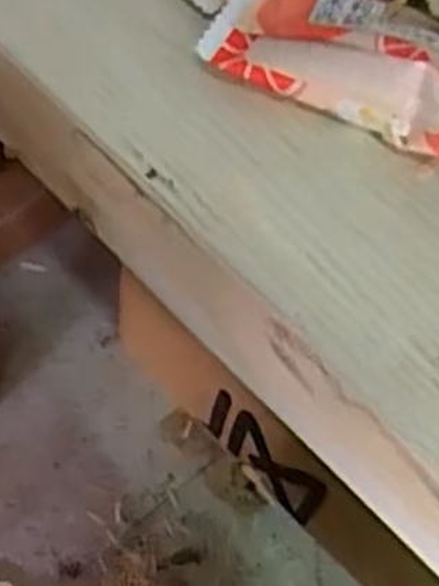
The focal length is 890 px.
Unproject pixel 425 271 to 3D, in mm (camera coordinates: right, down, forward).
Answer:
(47, -4, 218)

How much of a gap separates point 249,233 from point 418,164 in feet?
0.15

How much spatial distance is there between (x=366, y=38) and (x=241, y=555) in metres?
0.75

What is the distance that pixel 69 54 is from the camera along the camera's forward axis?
238mm

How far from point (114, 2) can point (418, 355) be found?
0.12 m

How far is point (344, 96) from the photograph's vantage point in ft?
0.76

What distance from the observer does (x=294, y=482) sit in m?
0.89

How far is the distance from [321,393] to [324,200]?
4.7 centimetres

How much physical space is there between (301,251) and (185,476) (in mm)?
740

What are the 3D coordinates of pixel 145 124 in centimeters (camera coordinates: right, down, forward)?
(-1.9, -4.1, 22.9)

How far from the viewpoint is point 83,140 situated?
9.06 inches

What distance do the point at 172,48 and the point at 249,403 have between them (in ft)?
2.10

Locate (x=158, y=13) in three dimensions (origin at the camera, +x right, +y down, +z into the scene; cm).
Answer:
(-1.7, -7.2, 24.4)

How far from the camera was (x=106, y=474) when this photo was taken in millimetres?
914

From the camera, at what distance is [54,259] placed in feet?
3.43

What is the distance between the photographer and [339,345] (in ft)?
0.68

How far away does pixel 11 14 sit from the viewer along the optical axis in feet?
0.82

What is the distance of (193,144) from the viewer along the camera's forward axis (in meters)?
0.23
